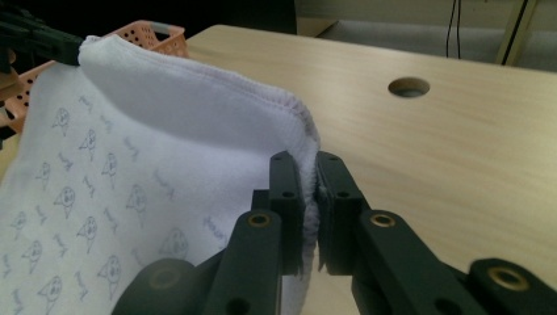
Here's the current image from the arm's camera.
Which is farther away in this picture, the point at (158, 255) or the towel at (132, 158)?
the towel at (132, 158)
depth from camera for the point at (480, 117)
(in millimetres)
298 millimetres
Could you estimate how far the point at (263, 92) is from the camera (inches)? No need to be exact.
5 inches
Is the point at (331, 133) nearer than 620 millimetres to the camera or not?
yes
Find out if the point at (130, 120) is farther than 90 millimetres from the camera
yes
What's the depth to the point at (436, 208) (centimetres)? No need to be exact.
24 centimetres
